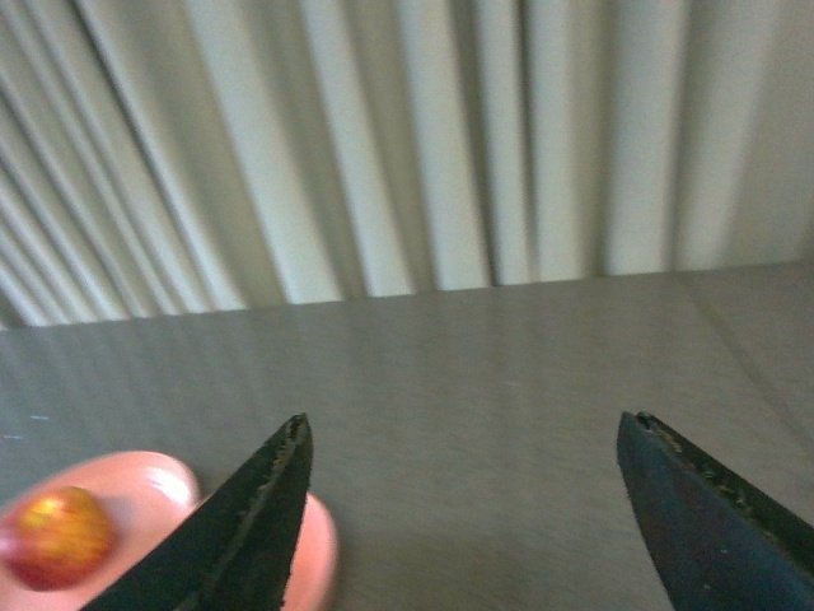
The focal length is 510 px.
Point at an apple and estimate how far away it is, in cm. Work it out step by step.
Pixel: (57, 536)
Edges: (33, 498), (83, 579)
Apparent size = √((83 − 33)² + (579 − 498)²) = 95 px
Actual size ≈ 7.6 cm
Distance = focal length × actual size ÷ apparent size = 510 × 7.6 ÷ 95 = 40.8 cm
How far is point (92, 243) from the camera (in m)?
0.739
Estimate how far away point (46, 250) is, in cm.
74.8
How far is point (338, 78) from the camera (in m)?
0.567
